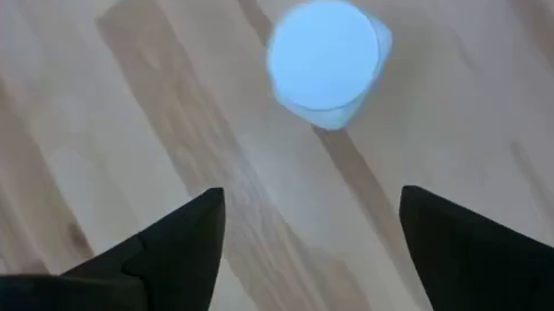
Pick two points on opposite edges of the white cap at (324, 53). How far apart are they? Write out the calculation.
True size: about 3.9 cm
Edge pixels: (268, 53), (378, 53)
Apparent size = 378 - 268 = 110 px
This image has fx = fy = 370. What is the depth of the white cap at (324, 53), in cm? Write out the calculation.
Distance from the camera = focal length * true size / apparent size = 370 * 3.9 / 110 = 13.1 cm
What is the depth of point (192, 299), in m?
0.080
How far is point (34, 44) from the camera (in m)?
0.259
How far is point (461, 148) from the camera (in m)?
0.196
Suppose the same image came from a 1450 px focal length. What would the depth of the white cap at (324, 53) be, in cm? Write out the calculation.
Distance from the camera = focal length * true size / apparent size = 1450 * 3.9 / 110 = 51.4 cm
